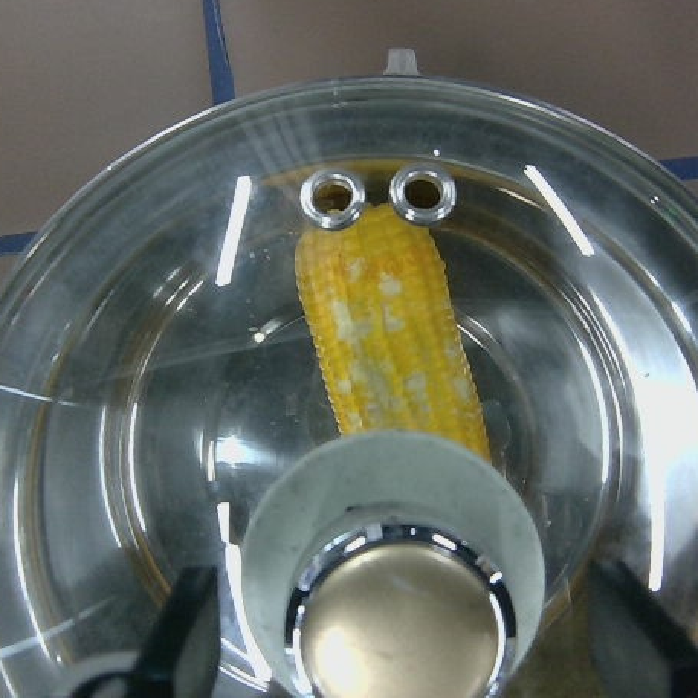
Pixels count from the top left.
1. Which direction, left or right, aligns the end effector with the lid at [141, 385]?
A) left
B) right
A
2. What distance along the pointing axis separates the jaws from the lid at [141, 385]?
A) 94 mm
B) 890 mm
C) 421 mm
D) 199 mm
A
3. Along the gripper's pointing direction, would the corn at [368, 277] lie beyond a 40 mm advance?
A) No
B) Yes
B
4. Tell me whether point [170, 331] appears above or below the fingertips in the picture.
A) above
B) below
A
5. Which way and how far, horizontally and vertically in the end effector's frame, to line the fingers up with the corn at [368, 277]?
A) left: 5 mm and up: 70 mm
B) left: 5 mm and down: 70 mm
A
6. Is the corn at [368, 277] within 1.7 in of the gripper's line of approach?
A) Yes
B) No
B
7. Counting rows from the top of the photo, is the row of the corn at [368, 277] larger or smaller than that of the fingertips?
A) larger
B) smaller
B
